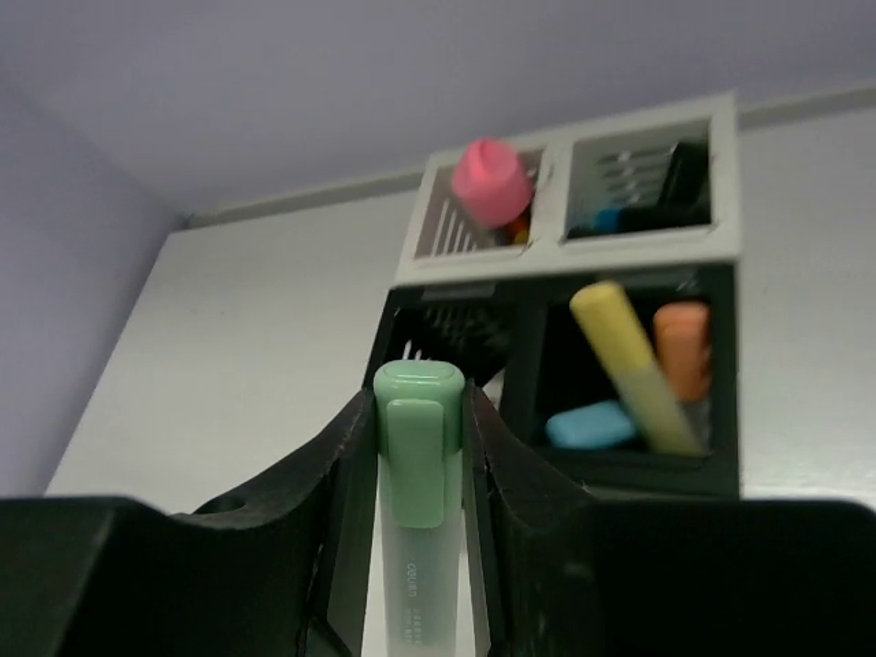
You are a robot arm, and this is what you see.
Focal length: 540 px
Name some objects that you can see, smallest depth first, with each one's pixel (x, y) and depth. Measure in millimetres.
1. blue eraser: [604, 424], 257 mm
2. black plastic basket: [524, 329], 276 mm
3. black marker: [687, 173], 298 mm
4. pink plastic object: [490, 181], 306 mm
5. black marker: [631, 219], 319 mm
6. white plastic basket: [578, 170], 321 mm
7. blue eraser: [607, 219], 338 mm

